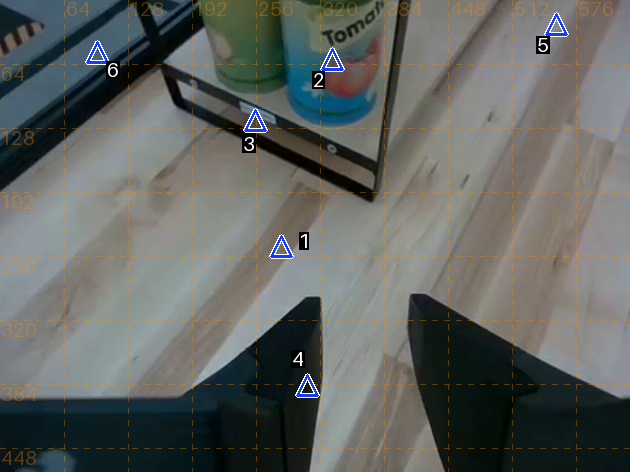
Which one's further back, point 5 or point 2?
Comparing point 2 and point 5, the more distant object is point 5.
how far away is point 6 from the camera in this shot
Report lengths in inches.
In camera coordinates, point 6 has a depth of 16.0 inches.
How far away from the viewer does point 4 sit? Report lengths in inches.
From where the picture was taken, point 4 is about 3.1 inches away.
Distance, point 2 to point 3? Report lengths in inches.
distance from point 2 to point 3 is roughly 4.1 inches
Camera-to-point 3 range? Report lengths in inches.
In camera coordinates, point 3 has a depth of 13.6 inches.
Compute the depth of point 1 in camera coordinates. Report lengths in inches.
Along the camera's viewing axis, point 1 is 12.3 inches out.
